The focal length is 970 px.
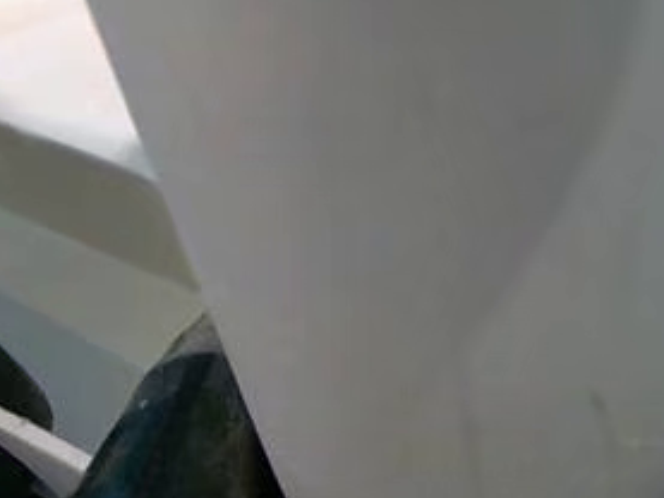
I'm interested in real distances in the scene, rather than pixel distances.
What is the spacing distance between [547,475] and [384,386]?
0.039 ft

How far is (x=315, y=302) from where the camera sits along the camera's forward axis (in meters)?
0.06

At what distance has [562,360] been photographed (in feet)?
0.18

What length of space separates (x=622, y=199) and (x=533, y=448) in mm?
17

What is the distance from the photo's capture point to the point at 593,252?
0.05m

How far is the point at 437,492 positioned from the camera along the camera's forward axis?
0.06m

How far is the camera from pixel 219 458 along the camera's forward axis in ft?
0.21

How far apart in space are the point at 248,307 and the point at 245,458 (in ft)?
0.04

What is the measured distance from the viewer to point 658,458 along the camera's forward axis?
0.205 ft

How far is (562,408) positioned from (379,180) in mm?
18

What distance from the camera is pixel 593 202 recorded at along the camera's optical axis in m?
0.05

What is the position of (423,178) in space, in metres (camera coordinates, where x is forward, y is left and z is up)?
(0.052, -0.005, 0.004)

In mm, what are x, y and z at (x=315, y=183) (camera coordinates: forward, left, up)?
(54, 1, 4)

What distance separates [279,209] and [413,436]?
0.054 ft

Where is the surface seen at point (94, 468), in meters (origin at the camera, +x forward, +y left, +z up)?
(0.067, 0.016, -0.015)

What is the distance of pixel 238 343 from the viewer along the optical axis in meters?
0.06

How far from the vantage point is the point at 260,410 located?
0.07 meters
